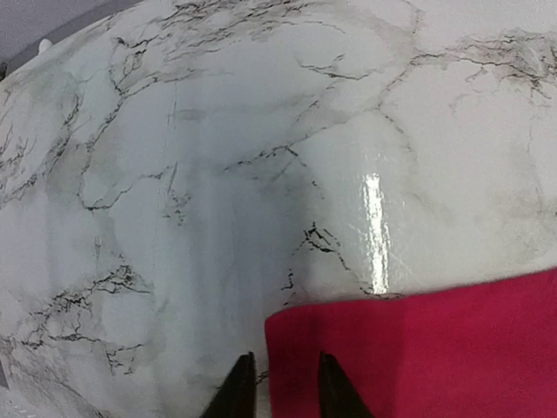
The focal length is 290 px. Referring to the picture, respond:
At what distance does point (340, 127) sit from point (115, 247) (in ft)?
0.38

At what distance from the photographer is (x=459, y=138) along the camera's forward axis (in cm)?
10.6

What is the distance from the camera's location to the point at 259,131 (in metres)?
0.12

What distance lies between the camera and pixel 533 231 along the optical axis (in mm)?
99

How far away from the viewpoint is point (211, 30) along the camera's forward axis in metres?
0.12

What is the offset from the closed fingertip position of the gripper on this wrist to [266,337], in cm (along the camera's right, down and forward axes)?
(-0.8, -0.4, 1.7)

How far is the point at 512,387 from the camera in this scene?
9.0cm

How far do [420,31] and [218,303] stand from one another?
153 millimetres

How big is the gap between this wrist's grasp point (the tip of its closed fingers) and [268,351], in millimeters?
18

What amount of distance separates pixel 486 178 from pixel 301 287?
9.0 centimetres

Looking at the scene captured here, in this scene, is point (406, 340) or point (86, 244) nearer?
point (406, 340)

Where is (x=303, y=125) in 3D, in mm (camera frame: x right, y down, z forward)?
(8, -36, 114)

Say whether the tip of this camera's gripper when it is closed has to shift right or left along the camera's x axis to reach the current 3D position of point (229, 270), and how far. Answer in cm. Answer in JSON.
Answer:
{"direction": "left", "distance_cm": 2.3}

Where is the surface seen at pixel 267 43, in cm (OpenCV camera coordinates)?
(-0.7, -7.8, 11.9)

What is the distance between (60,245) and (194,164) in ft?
0.30

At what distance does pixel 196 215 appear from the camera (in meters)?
0.12

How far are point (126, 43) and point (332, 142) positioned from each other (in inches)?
5.07

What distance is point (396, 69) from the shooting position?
0.11m

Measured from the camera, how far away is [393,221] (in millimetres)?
108

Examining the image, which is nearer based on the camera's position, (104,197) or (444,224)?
(444,224)

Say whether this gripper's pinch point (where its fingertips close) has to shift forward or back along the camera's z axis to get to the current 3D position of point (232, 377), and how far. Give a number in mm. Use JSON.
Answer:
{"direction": "back", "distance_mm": 17}

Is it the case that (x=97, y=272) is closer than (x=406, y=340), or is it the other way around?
(x=406, y=340)

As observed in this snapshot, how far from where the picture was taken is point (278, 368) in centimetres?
10.8

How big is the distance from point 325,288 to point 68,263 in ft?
0.44

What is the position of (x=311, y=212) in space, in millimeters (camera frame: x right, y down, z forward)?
(10, -1, 112)
